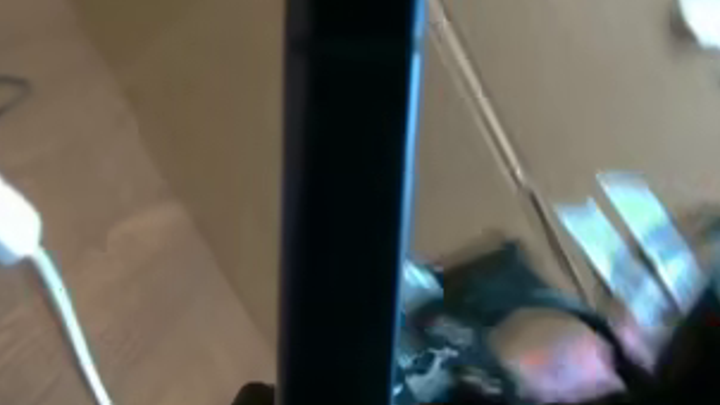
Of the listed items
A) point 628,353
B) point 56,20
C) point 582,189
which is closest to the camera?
point 628,353

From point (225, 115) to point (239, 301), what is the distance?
273 millimetres

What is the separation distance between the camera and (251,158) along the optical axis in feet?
3.545

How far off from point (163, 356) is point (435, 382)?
2.296 ft

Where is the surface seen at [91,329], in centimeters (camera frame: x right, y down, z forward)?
(-26.9, 12.7, 76.5)

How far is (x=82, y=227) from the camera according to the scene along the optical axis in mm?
824

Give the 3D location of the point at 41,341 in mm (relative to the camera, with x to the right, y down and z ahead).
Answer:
(-287, 126, 685)

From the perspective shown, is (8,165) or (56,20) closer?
(8,165)

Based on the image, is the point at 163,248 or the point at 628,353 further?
the point at 163,248

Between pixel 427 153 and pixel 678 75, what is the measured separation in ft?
1.082

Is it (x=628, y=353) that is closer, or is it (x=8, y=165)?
(x=628, y=353)

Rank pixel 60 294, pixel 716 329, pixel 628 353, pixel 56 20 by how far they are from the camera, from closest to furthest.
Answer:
1. pixel 716 329
2. pixel 628 353
3. pixel 60 294
4. pixel 56 20

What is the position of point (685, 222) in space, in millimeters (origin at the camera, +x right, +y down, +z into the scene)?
(423, 24, 1058)

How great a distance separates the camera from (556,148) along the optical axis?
104.4 cm

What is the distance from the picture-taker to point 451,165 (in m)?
1.060

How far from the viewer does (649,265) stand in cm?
107.8

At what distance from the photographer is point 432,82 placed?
3.384ft

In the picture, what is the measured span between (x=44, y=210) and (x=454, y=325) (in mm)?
650

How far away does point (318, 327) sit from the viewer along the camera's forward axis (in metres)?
0.062

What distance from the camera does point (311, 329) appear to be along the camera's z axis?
0.204 ft

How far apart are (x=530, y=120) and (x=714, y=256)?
82.5 centimetres

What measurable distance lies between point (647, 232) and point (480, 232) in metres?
0.216

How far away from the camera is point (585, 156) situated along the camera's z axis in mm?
1044
